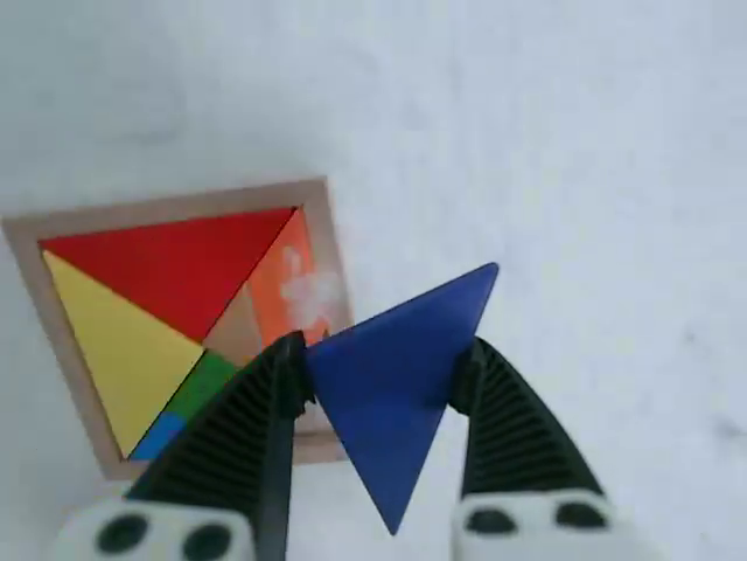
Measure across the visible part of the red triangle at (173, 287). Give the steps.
Physical span ≈ 4.5 cm
Edges: (166, 224), (179, 330)
Span in the image = √((179 - 166)² + (330 - 224)²) = 107 px
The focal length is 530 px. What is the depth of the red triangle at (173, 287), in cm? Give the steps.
Distance = focal length · physical span / span in the image = 530 · 4.5 / 107 = 22.3 cm
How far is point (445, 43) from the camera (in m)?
0.179
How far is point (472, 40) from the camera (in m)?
0.178
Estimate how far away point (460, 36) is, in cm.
17.8
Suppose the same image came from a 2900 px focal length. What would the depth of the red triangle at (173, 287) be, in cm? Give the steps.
Distance = focal length · physical span / span in the image = 2900 · 4.5 / 107 = 122.0 cm
